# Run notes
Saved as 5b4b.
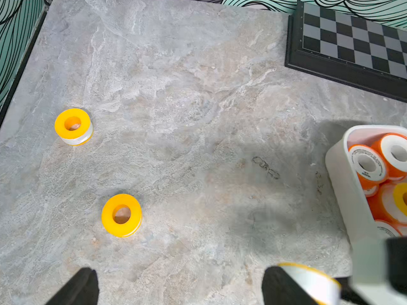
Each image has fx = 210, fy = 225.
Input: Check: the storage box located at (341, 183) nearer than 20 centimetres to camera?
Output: No.
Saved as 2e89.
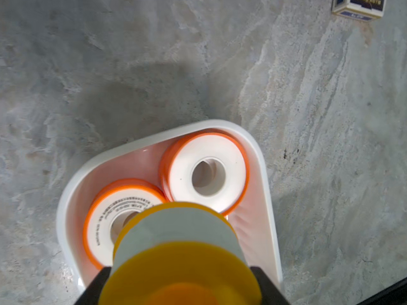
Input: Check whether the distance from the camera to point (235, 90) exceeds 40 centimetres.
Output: No.
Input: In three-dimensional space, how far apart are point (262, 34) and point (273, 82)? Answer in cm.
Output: 5.2 centimetres.
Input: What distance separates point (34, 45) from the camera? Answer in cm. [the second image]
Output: 17.2 centimetres.
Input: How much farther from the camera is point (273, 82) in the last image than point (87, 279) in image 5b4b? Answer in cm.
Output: 18.2 centimetres.
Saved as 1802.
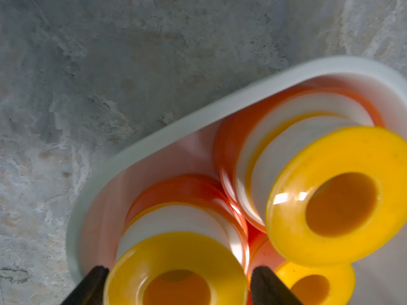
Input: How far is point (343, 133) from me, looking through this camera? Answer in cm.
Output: 8.8 centimetres.
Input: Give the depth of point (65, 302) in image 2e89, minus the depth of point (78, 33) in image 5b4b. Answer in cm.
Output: -26.3 centimetres.
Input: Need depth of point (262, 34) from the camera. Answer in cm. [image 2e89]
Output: 24.8 centimetres.
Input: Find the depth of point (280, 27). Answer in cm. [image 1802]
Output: 14.6 centimetres.
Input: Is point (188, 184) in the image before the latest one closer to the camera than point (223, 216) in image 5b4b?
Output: Yes.
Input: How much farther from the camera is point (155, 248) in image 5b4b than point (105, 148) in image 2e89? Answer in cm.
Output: 12.3 centimetres.
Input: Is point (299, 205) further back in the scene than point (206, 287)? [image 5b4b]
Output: Yes.
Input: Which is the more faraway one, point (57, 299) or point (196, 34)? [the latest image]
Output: Point (57, 299).
